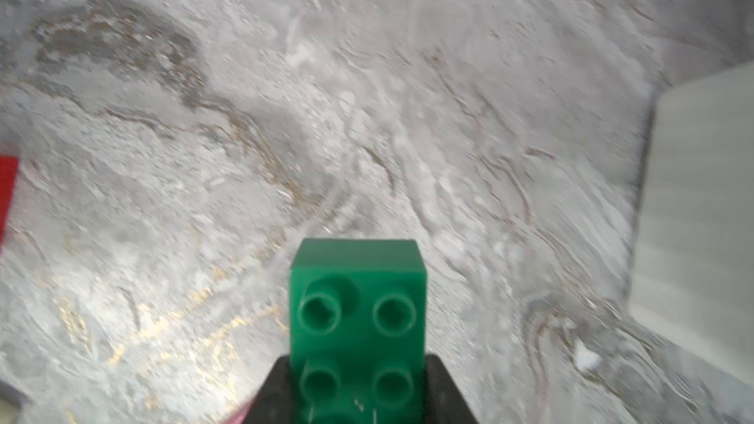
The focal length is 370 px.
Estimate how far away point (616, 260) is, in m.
0.284
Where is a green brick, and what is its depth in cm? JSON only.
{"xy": [357, 281], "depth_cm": 7.9}
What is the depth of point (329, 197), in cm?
26.5
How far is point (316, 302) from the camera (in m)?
0.080
